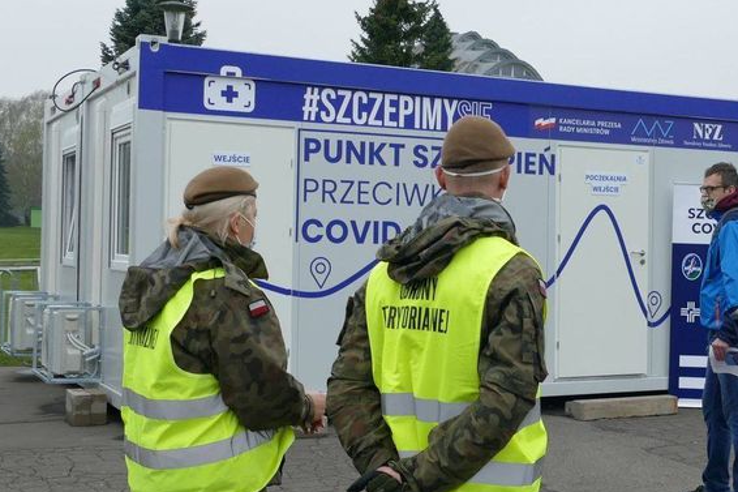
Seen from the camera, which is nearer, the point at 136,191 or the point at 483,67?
the point at 136,191

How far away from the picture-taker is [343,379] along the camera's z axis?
10.8ft

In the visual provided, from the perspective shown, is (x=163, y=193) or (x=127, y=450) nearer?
(x=127, y=450)

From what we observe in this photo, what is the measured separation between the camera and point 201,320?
11.0ft

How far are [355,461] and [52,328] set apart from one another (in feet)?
27.0

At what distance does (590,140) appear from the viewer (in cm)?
1067

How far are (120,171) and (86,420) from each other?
2037 millimetres

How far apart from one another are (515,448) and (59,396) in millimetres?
9815

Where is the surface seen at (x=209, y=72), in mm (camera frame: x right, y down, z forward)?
(-1204, -1326, 9389)

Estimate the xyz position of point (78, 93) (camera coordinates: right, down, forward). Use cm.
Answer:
(-259, -138, 1124)

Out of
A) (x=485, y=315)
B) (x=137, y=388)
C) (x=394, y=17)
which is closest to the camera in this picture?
(x=485, y=315)

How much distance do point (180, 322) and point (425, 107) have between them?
22.7 feet

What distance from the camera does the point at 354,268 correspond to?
9928 millimetres

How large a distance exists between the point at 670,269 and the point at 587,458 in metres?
2.93

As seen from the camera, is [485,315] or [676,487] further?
[676,487]

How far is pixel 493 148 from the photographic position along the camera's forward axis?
10.4 feet

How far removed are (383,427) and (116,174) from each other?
726cm

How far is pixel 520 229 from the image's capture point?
1025cm

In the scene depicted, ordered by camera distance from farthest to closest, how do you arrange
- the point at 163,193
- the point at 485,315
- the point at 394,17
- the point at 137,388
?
the point at 394,17 → the point at 163,193 → the point at 137,388 → the point at 485,315

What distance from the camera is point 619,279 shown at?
35.3ft

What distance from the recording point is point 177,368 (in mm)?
3393

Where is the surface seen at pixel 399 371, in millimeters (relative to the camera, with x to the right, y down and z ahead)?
(82, 324, 3138)

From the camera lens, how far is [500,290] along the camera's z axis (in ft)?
9.55
